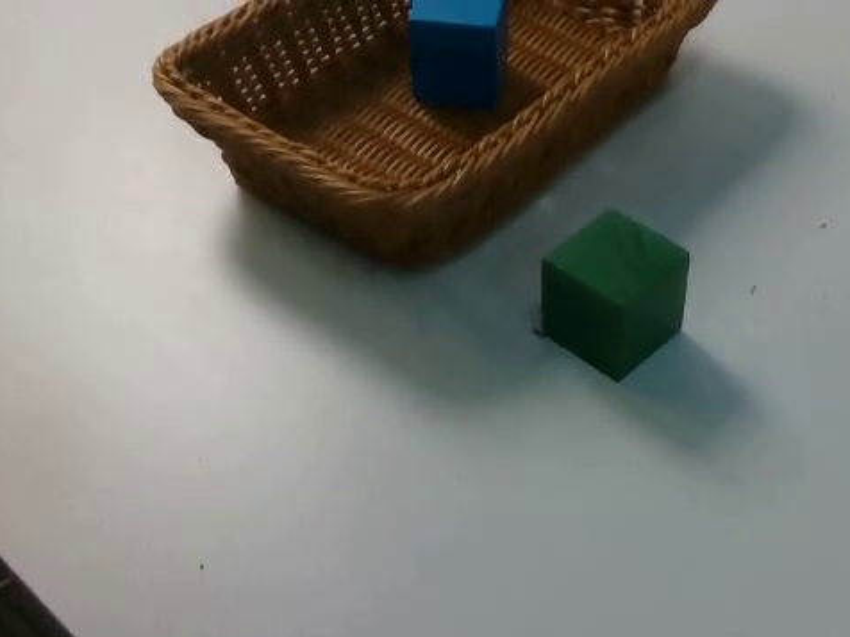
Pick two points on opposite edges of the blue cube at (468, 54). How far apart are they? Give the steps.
Actual size: about 5.3 cm
Edge pixels: (411, 54), (506, 54)
Size in pixels = 506 - 411 = 95 px
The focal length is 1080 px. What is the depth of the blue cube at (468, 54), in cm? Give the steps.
Distance from the camera = focal length * actual size / size in pixels = 1080 * 5.3 / 95 = 60.3 cm
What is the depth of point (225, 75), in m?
0.596
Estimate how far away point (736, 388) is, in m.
0.515
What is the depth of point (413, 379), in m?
0.520
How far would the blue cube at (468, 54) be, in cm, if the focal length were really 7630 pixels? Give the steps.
Distance from the camera = focal length * actual size / size in pixels = 7630 * 5.3 / 95 = 425.7 cm
